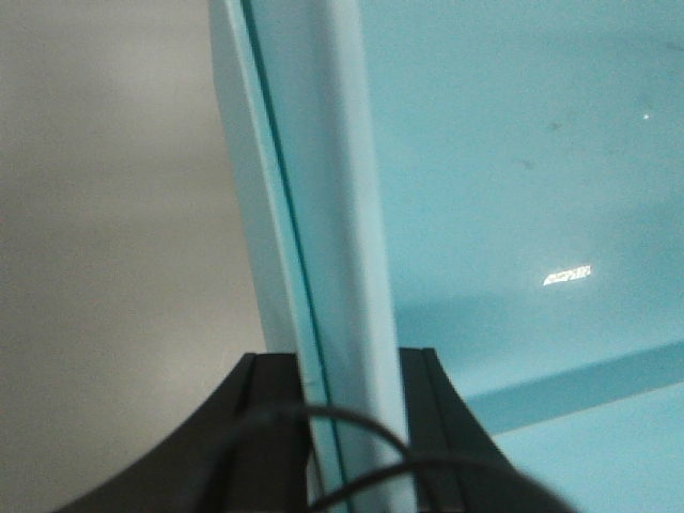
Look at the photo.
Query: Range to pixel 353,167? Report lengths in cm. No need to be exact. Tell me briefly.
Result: Roughly 7 centimetres.
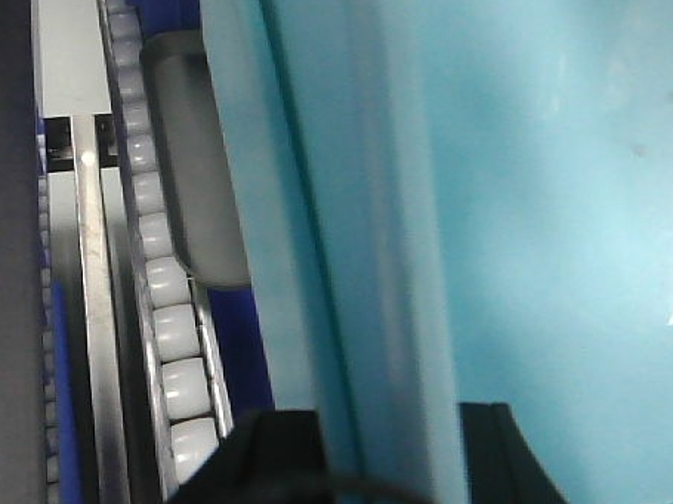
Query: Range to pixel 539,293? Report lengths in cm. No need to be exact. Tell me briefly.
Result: Roughly 21 centimetres.
